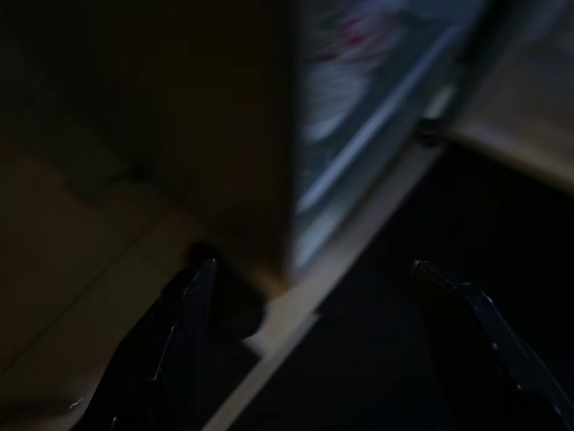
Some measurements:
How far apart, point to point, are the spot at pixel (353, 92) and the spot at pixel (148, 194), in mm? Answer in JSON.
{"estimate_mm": 528}
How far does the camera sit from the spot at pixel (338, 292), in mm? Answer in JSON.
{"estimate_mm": 725}
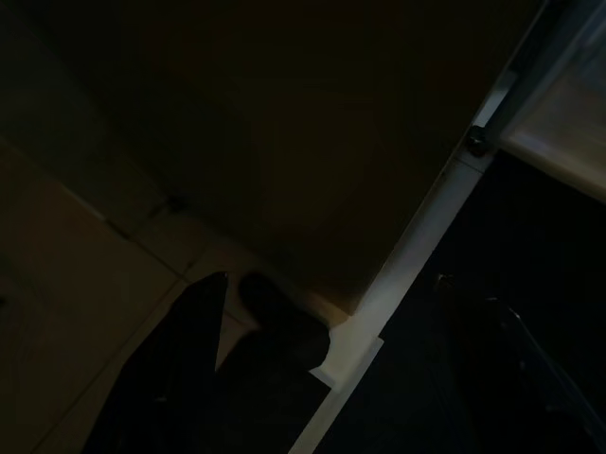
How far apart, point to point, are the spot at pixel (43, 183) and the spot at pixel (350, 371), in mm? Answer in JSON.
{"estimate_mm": 785}
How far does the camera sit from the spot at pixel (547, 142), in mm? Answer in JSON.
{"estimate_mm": 792}
